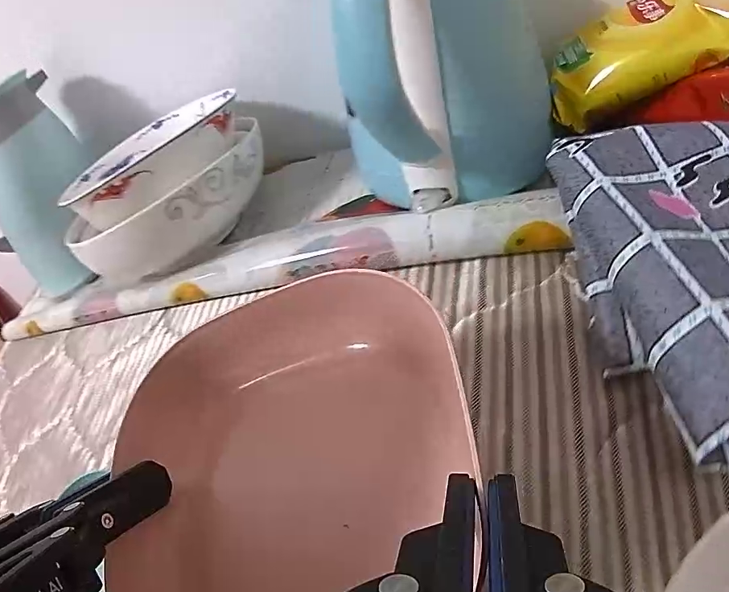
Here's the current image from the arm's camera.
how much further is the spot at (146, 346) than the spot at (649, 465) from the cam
7.4 in
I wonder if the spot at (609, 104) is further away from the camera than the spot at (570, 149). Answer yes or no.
yes
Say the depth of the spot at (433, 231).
11.2 in
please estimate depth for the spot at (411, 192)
12.4 in
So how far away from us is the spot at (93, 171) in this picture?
17.0 in
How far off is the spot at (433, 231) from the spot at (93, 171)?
14.1 in
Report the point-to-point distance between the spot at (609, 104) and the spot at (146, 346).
15.0 in
